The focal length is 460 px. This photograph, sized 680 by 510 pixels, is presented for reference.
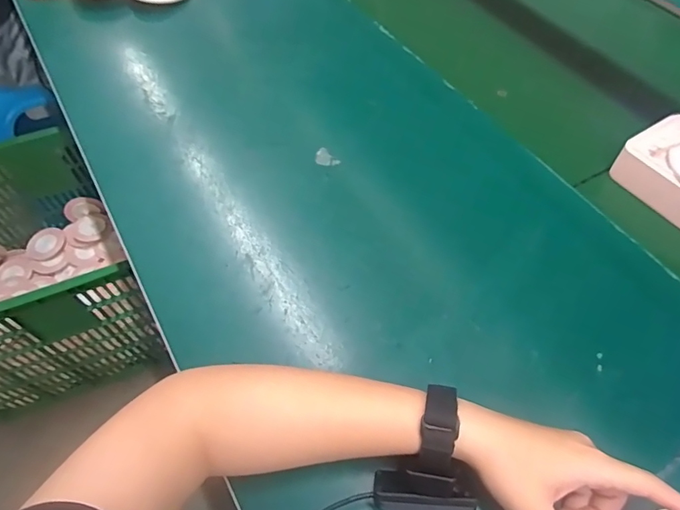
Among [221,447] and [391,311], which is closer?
[221,447]

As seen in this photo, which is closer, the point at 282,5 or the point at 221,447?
the point at 221,447

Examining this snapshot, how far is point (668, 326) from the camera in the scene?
0.401 meters

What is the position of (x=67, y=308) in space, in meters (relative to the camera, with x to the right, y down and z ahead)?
(-0.532, 0.111, 0.933)

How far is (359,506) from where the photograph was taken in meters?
0.334

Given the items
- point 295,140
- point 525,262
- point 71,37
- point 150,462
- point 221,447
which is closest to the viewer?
point 150,462

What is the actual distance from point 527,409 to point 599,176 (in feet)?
1.004

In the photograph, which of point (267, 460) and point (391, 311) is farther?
point (391, 311)

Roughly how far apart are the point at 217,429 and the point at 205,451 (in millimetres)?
16

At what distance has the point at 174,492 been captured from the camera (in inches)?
11.12

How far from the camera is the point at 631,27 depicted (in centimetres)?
133.9

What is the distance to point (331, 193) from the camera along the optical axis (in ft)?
1.729

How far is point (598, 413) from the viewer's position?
36.3 cm

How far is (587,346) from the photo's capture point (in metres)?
0.392

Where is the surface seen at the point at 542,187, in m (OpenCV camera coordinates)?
(0.217, -0.070, 0.492)

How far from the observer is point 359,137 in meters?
0.564

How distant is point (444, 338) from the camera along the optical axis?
0.408 metres

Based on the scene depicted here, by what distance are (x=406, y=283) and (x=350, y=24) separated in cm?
45.5

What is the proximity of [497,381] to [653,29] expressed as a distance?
1.367m

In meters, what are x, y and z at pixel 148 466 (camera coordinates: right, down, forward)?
(-0.115, 0.129, 0.275)

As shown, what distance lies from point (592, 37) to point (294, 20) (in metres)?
1.041

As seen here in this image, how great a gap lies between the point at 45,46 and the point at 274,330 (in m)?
0.601

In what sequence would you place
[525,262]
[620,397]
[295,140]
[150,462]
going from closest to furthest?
[150,462]
[620,397]
[525,262]
[295,140]
